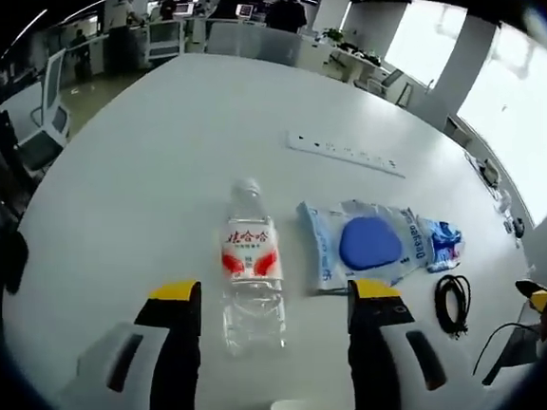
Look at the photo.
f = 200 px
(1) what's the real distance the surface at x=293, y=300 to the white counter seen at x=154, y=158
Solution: Approx. 27.1 cm.
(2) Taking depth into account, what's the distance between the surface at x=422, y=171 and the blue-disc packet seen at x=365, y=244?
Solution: Approx. 37.5 cm.
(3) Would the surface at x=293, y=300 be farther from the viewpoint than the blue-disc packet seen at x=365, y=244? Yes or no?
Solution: No.
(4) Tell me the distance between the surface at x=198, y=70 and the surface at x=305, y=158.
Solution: Approx. 48.4 cm.
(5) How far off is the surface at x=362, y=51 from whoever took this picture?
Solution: Approx. 239.9 cm.
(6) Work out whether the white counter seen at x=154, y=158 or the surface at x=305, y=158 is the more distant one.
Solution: The surface at x=305, y=158.
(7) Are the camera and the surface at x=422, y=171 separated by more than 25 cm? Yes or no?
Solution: Yes.
